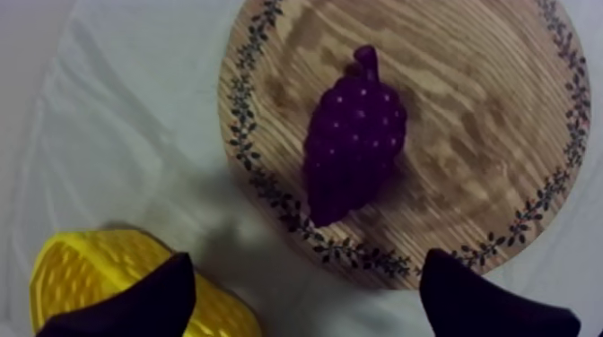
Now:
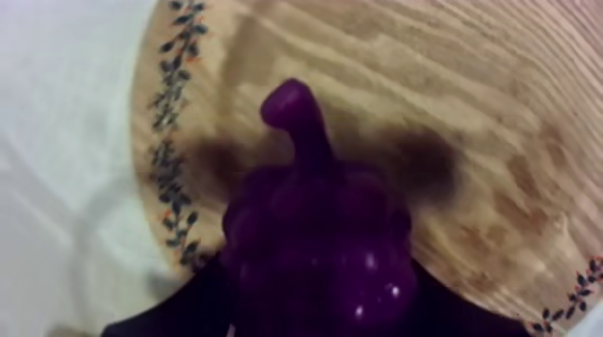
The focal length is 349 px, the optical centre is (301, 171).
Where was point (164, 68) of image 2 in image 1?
[251, 31]
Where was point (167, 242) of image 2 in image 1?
[230, 142]
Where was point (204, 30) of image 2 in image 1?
[280, 12]
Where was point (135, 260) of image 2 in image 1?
[201, 158]
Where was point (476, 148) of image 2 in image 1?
[439, 104]
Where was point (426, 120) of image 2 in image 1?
[408, 82]
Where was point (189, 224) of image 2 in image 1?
[249, 131]
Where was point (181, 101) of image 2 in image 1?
[259, 52]
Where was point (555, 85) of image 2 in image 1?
[499, 72]
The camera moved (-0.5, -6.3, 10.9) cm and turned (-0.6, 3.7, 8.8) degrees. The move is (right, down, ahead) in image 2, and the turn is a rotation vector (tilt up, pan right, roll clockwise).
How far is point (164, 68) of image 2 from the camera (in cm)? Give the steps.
Match in image 1: (251, 31)
Lens distortion: too large to triangulate
Depth: about 18.6 cm
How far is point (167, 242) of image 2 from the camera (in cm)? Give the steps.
Match in image 1: (230, 142)
Lens distortion: too large to triangulate
Depth: about 20.8 cm
